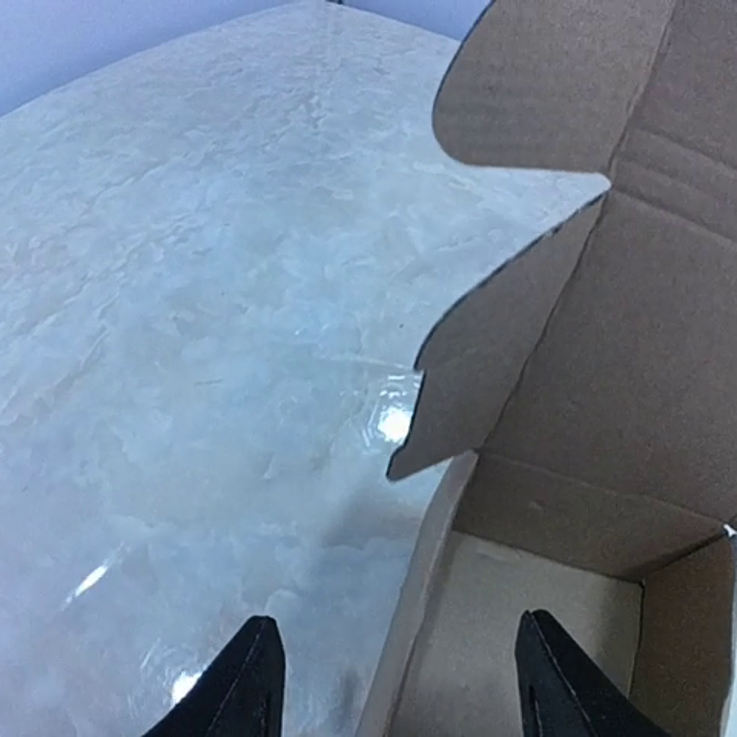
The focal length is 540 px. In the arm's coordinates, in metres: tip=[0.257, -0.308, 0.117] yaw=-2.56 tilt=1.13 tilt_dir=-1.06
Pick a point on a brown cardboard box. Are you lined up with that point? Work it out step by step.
Brown cardboard box: pixel (660, 380)
Spot straight below the gripper: (356, 686)
Error right in the picture ≈ 0.066 m
Error up in the picture ≈ 0.056 m
Picture right, in the arm's axes = (cos(yaw), sin(yaw)) = (cos(-2.56), sin(-2.56)) = (-0.836, -0.549)
Picture up, in the arm's axes = (-sin(yaw), cos(yaw)) = (0.549, -0.836)
Move = error right · picture right + error up · picture up = 0.066 · (-0.836, -0.549) + 0.056 · (0.549, -0.836) = (-0.024, -0.083) m
Goal = tip + move = (0.257, -0.308) + (-0.024, -0.083) = (0.233, -0.391) m
Distance to move = √((-0.024)² + (-0.083)²) = 0.086 m
Lined up (within 0.02 m)? 0.086 ≥ 0.02, so no
